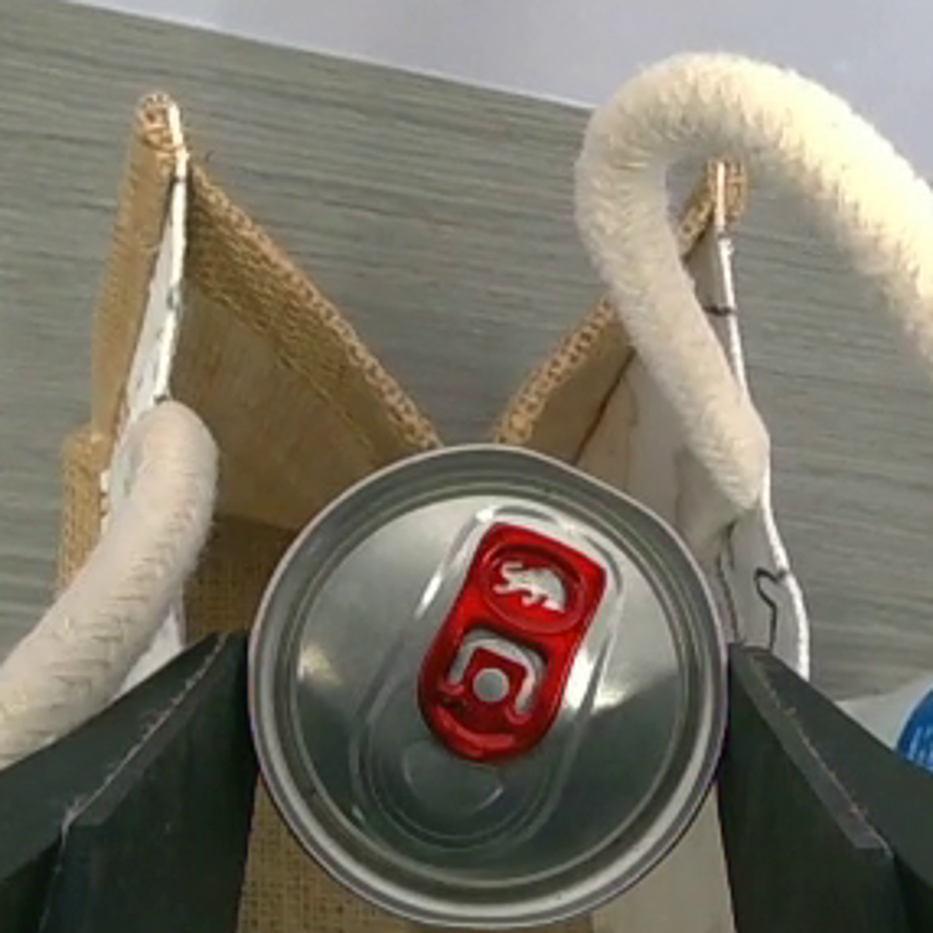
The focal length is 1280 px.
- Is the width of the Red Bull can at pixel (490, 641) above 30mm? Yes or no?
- yes
